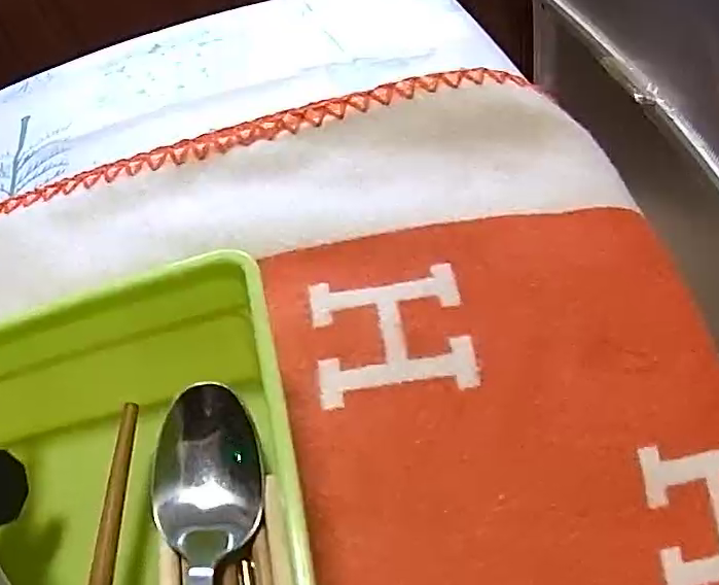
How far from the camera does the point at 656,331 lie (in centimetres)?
18.1

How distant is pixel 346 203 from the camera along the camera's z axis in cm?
22.0

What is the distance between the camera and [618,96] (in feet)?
2.351

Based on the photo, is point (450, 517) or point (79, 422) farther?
point (79, 422)

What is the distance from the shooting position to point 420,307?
19.0 cm

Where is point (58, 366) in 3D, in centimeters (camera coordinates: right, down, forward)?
(-8.1, 1.8, 15.5)

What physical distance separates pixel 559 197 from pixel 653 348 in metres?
0.064

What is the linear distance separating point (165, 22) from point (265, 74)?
2.018 ft

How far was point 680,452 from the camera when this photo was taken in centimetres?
15.7

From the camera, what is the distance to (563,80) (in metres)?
0.863

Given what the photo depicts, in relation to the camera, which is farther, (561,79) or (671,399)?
(561,79)

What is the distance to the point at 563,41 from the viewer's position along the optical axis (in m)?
0.814

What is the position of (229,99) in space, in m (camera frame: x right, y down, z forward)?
(-0.054, -0.091, 0.280)

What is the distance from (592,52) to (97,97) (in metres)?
0.614

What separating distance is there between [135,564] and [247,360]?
0.062 metres

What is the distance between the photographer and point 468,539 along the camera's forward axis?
146 millimetres

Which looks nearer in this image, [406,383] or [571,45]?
[406,383]

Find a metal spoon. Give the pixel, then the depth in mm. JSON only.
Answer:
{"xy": [211, 476], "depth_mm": 140}
